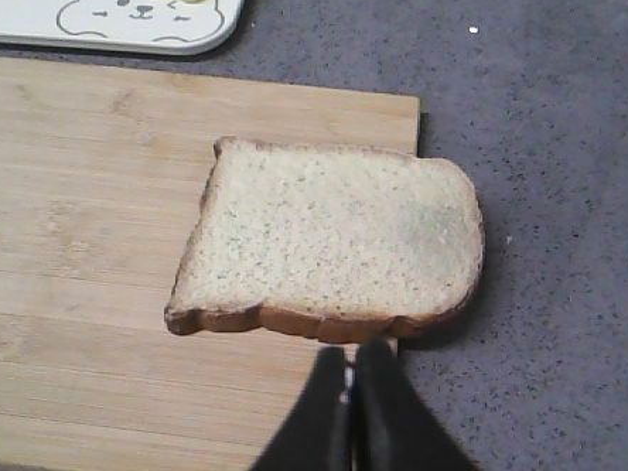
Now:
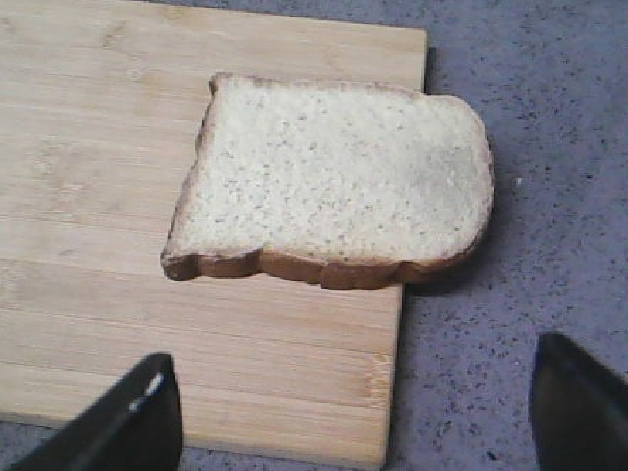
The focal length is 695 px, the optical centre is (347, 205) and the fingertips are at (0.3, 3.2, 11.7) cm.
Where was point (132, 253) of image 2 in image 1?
[136, 309]
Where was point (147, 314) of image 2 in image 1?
[150, 368]
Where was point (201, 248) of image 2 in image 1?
[203, 303]
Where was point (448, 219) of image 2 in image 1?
[440, 276]
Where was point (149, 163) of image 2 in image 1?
[154, 221]
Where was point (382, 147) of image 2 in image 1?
[377, 207]
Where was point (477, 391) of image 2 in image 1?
[470, 444]
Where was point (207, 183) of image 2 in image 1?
[209, 240]
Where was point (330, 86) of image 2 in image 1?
[328, 150]
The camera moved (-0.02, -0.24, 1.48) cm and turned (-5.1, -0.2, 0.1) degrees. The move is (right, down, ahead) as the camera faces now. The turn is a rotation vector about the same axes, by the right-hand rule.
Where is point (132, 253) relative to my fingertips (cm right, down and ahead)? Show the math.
Match in image 1: (136, 309)
Lens distortion: small
Without the rotation = (136, 309) rotated by (5.1, 0.2, -0.1) degrees = (141, 247)
Shift in x = 141 - 132 = 9 px, too small to triangulate
Depth ≈ 31.0 cm
Right of the camera = (x - centre x) · depth / focal length = (132 - 347) · 31.0 / 695 = -9.6 cm
Down from the camera = (y - centre y) · depth / focal length = (253 - 205) · 31.0 / 695 = 2.1 cm
From the fingertips = (right, down, depth) - fingertips = (-9.6, 2.1, 31.0) - (0.3, 3.2, 11.7) = (-9.9, -1.1, 19.3) cm
Between the fingers? no
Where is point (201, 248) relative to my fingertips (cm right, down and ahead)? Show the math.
Match in image 1: (203, 303)
Lens distortion: small
Without the rotation = (203, 303) rotated by (5.1, 0.2, -0.1) degrees = (207, 241)
Shift in y = 241 - 248 = -7 px, too small to triangulate
Depth ≈ 29.1 cm
Right of the camera = (x - centre x) · depth / focal length = (201 - 347) · 29.1 / 695 = -6.1 cm
Down from the camera = (y - centre y) · depth / focal length = (248 - 205) · 29.1 / 695 = 1.8 cm
From the fingertips = (right, down, depth) - fingertips = (-6.1, 1.8, 29.1) - (0.3, 3.2, 11.7) = (-6.4, -1.4, 17.4) cm
Between the fingers? no
